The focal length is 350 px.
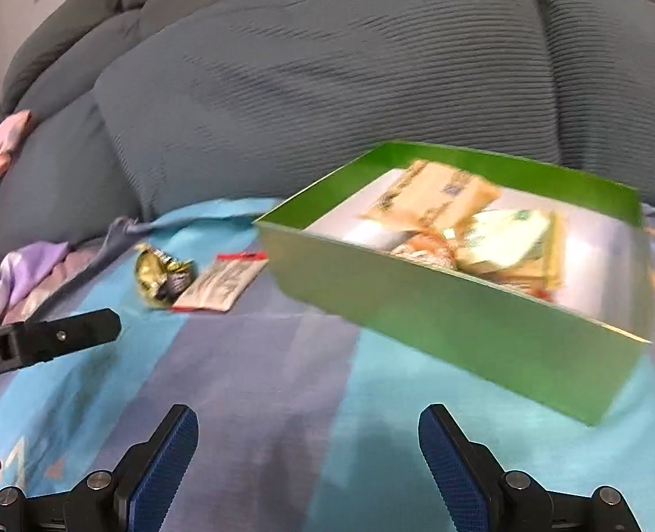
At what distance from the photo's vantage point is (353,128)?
1.232ft

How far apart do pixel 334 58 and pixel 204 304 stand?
0.296 m

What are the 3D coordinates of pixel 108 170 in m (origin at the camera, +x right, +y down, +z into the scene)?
(-0.392, -0.189, 0.537)

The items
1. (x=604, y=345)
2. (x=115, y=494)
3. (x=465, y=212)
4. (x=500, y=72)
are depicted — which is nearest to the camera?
(x=115, y=494)

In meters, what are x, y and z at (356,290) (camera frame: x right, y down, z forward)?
(0.019, 0.016, 0.233)

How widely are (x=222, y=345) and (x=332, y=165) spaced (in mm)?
244

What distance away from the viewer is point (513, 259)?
0.646 ft

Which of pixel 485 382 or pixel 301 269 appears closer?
pixel 485 382

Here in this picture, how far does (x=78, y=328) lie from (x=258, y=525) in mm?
139

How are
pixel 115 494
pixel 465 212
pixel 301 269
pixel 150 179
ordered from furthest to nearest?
pixel 150 179
pixel 301 269
pixel 465 212
pixel 115 494

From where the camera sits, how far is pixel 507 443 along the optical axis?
15.3cm

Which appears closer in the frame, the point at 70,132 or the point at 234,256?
the point at 234,256

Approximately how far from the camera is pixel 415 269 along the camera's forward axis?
18.5 centimetres

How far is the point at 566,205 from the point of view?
274 mm

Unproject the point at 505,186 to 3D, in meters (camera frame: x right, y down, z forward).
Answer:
(0.176, -0.083, 0.313)

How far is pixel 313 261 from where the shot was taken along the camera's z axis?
0.248 meters

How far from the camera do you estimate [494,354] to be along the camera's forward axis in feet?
0.578

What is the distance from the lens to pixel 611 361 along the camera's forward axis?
121 mm

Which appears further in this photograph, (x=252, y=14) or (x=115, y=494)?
(x=252, y=14)

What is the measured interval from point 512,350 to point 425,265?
2.60 inches

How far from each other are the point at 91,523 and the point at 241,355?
8.29 inches

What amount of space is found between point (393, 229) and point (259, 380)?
0.142 meters

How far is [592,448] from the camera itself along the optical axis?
0.133m
